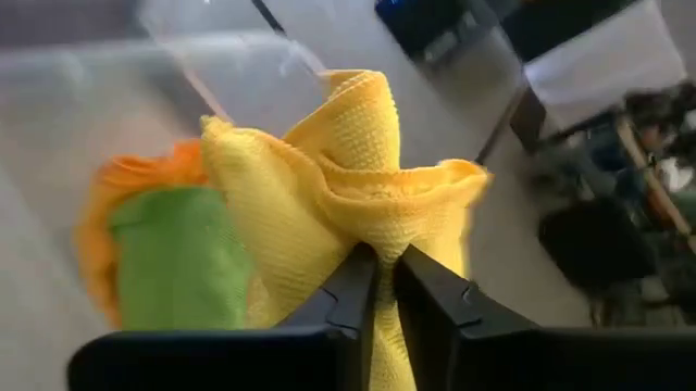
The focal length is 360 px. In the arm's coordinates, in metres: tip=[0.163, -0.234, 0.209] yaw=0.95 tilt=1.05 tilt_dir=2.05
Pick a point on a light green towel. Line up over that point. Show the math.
Light green towel: at (185, 262)
Spot straight below the gripper: (179, 343)
Error right in the picture ≈ -0.022 m
Error up in the picture ≈ 0.040 m
Picture right, in the arm's axes = (cos(yaw), sin(yaw)) = (cos(0.95), sin(0.95)) = (0.582, 0.813)
Picture up, in the arm's axes = (-sin(yaw), cos(yaw)) = (-0.813, 0.582)
Move = error right × picture right + error up × picture up = -0.022 × (0.582, 0.813) + 0.040 × (-0.813, 0.582) = (-0.045, 0.005) m
New position = tip + move = (0.163, -0.234) + (-0.045, 0.005) = (0.118, -0.229) m
Length of the move = √((-0.045)² + 0.005²) = 0.045 m
Already lined up (within 0.02 m)? 0.045 ≥ 0.02, so no
